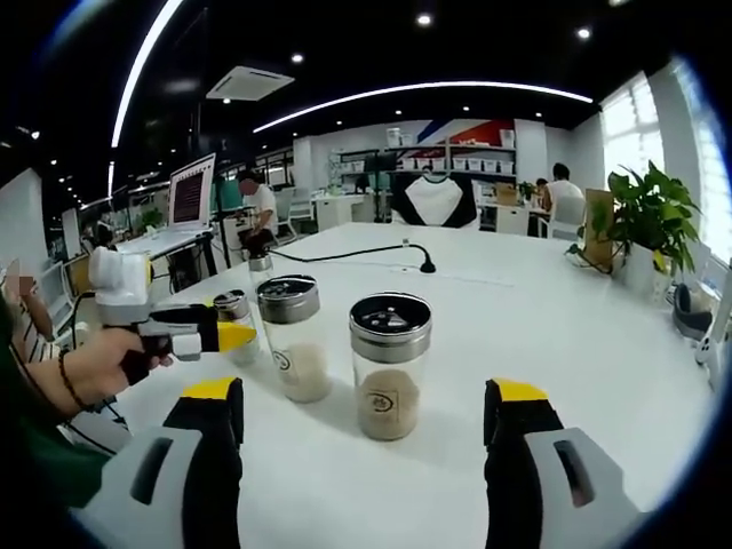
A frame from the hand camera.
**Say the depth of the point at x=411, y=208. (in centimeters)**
Approx. 124.6 cm.

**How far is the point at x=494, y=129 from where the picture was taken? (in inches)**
Approx. 151.0 in.

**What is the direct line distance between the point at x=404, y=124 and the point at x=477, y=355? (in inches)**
Approx. 227.5 in.

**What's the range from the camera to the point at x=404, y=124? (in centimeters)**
Approx. 475.0 cm.

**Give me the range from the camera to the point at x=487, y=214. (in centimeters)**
Approx. 307.0 cm.

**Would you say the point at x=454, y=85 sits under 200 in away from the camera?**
Yes.

